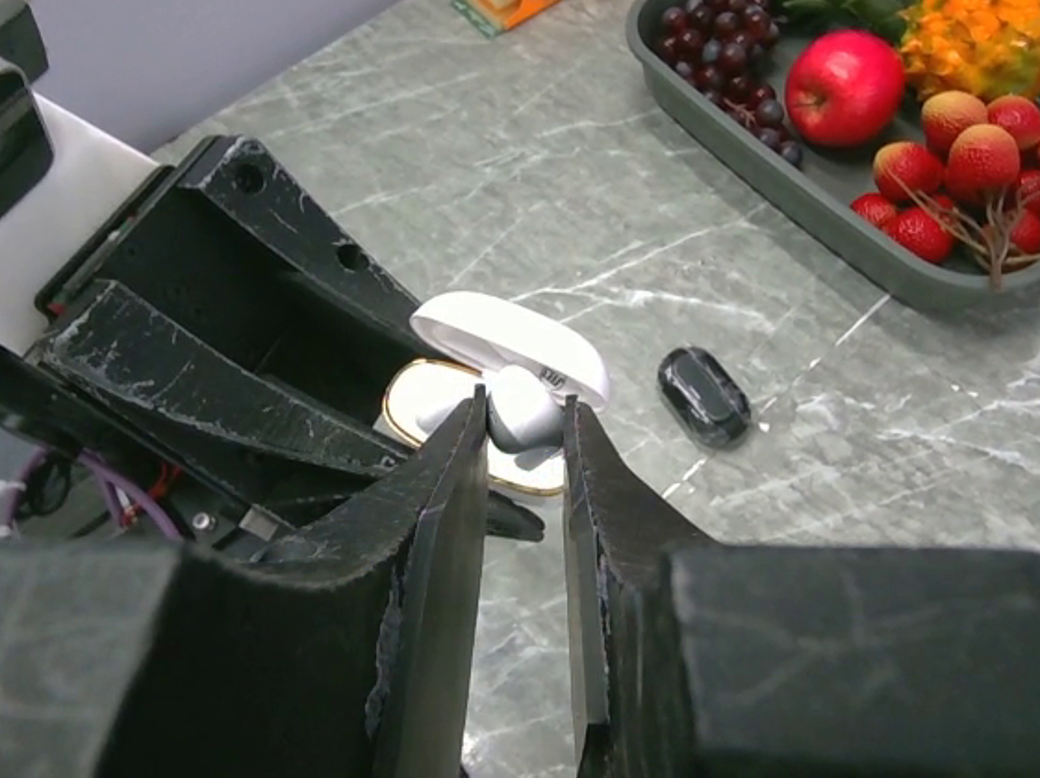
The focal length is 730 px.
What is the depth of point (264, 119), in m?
0.63
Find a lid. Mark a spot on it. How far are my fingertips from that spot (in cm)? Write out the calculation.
Where the fingertips would meet: pixel (524, 419), depth ≈ 14.9 cm
Lid: pixel (486, 332), depth ≈ 17.4 cm
Ahead = object depth - fingertip depth = 17.4 - 14.9 = 2.5 cm
Right of the fingertips ≈ -1.0 cm
Down from the fingertips ≈ -1.8 cm
Total distance = √(ahead² + right² + down²) = √(2.5² + (-1.0)² + (-1.8)²) = 3.2 cm
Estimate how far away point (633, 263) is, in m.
0.52
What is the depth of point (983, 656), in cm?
3.1
